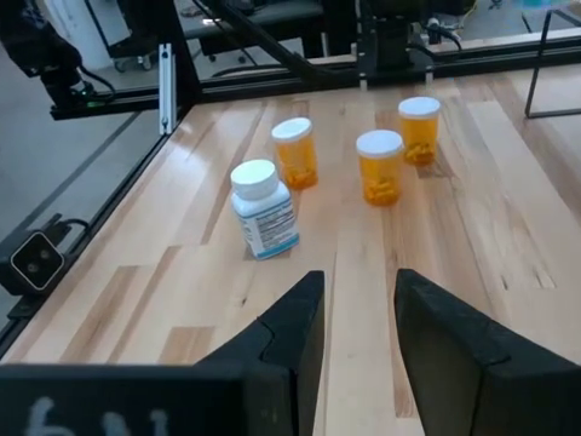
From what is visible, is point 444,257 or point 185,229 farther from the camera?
point 185,229

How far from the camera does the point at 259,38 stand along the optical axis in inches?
27.27

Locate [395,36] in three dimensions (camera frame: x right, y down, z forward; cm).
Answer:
(16.5, -28.4, 61.2)

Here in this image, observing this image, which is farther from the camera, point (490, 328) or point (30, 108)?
point (30, 108)

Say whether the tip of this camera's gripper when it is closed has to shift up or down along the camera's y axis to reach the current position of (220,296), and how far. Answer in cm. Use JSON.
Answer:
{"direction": "down", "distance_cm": 4.8}

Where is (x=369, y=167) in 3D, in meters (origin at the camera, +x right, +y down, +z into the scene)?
(0.077, -0.048, 0.379)

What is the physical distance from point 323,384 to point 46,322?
26.1cm

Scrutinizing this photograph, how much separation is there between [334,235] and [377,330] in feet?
0.380

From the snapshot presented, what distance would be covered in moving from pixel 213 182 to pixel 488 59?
485 millimetres

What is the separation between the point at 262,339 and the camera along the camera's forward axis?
6.7 centimetres

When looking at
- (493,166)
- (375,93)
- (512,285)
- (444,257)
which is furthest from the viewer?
(375,93)

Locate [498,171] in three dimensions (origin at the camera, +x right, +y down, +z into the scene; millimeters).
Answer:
(226, -51, 414)

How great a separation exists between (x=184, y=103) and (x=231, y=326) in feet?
1.717

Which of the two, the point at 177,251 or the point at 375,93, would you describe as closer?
the point at 177,251

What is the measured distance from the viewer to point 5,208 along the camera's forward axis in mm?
2424

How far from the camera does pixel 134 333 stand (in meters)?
0.335

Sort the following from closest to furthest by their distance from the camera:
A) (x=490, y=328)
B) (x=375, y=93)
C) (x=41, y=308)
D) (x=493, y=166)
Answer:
(x=490, y=328) → (x=41, y=308) → (x=493, y=166) → (x=375, y=93)

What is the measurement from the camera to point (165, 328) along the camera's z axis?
33.3 cm

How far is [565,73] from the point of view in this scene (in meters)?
0.576

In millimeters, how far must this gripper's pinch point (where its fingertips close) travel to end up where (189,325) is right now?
255

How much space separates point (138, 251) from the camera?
42.3cm

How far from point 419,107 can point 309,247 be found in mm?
196

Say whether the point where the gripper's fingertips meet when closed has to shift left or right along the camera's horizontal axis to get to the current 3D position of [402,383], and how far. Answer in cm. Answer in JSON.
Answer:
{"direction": "right", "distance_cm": 5.5}

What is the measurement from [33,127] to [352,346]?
3951 millimetres

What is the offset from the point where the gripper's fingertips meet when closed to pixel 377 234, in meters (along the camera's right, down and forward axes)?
(0.064, -0.004, 0.265)

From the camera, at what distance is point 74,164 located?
2743 mm

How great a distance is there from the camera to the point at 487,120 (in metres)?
0.503
